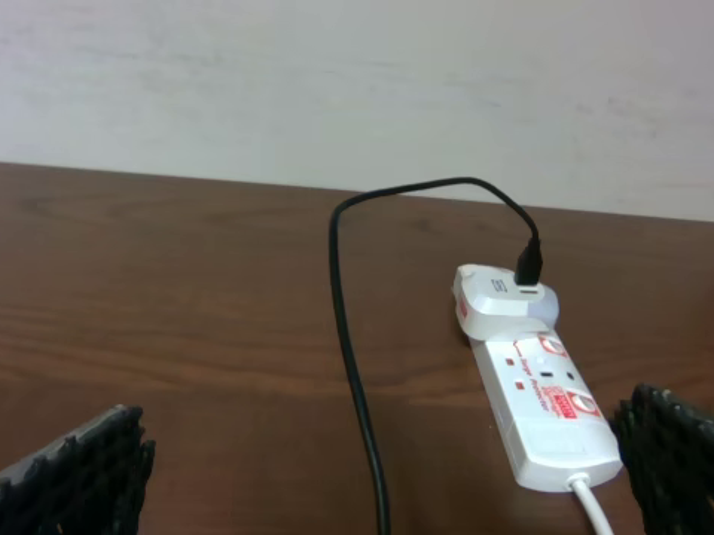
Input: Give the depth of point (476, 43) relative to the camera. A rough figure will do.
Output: 533 millimeters
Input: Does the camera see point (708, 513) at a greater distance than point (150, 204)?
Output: no
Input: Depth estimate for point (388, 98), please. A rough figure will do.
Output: 564 millimeters
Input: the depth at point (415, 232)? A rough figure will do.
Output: 524 millimeters
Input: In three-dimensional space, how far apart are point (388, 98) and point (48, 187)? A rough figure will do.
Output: 398 millimeters
